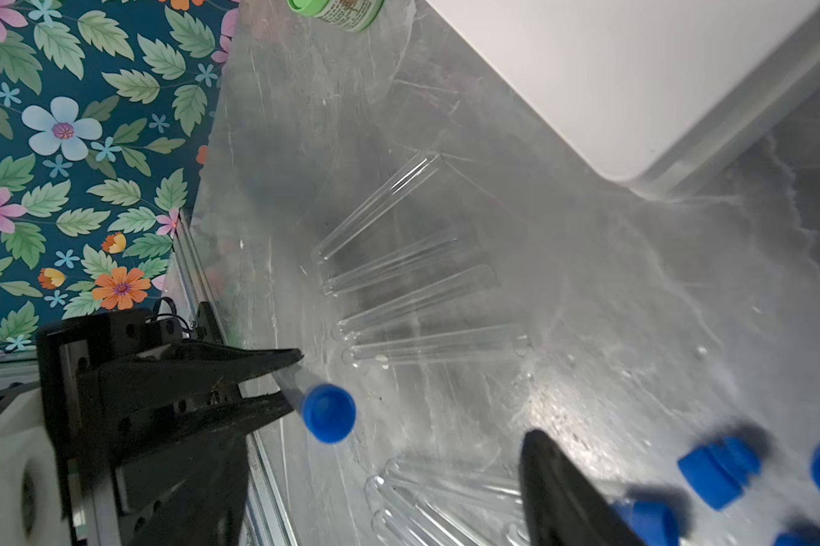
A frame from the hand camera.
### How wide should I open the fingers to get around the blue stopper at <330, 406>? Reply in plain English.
1.8 cm

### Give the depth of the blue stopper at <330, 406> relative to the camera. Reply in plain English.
Maybe 13.2 cm.

